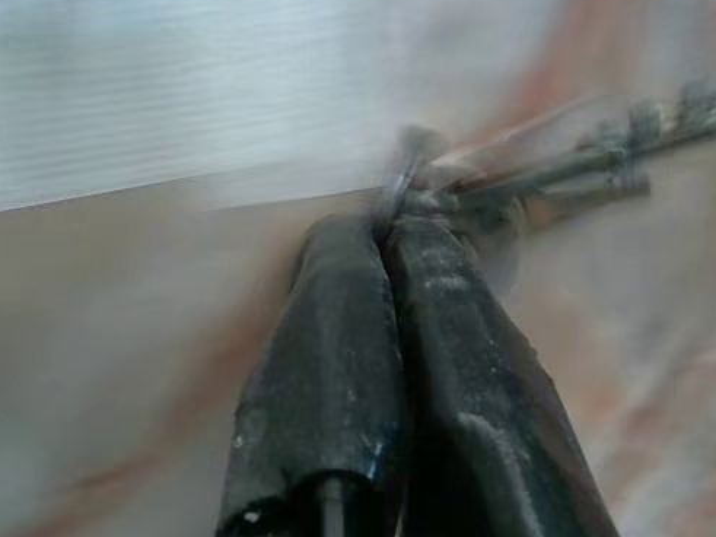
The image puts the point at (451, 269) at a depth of 7.3 centimeters.
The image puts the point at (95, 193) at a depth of 9.0 centimeters.
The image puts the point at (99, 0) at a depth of 8.2 centimeters.
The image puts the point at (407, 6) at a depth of 11.2 centimeters.
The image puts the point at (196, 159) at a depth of 9.7 centimeters.
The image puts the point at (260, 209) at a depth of 10.3 centimeters.
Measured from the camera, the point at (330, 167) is 10.6 centimeters away.
